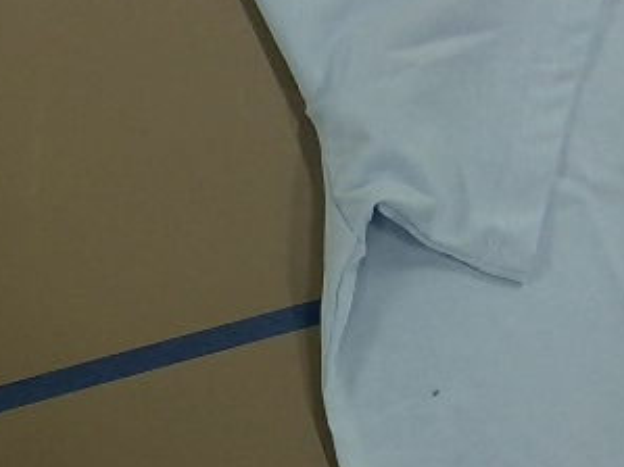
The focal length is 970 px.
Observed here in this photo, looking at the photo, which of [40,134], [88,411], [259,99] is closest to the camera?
[88,411]

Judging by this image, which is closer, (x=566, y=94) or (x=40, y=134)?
(x=40, y=134)

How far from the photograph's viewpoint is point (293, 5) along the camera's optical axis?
437 millimetres

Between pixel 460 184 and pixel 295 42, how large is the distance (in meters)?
0.094

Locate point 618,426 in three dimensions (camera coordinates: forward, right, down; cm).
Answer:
(40.8, 12.1, 7.7)

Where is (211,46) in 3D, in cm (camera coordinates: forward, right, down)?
(42.9, -4.4, -8.3)

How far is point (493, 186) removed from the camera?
0.427 meters

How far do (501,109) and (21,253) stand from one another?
0.711ft

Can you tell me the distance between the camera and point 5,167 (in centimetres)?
39.1

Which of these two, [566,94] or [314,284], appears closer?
[314,284]

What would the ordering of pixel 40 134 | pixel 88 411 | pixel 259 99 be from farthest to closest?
pixel 259 99 > pixel 40 134 > pixel 88 411

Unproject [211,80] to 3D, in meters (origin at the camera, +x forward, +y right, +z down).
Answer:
(0.424, -0.044, -0.067)

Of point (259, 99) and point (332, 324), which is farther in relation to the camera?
point (259, 99)

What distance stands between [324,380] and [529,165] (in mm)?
132

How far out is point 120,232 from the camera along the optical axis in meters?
0.393

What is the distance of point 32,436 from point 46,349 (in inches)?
1.36

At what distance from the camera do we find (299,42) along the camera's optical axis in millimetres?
430

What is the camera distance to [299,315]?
15.65 inches

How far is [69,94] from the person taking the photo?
40.8 centimetres

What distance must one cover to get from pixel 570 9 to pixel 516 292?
0.140 meters

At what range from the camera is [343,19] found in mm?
439

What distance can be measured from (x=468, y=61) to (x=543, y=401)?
0.496 ft

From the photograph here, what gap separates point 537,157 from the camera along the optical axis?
0.437 meters
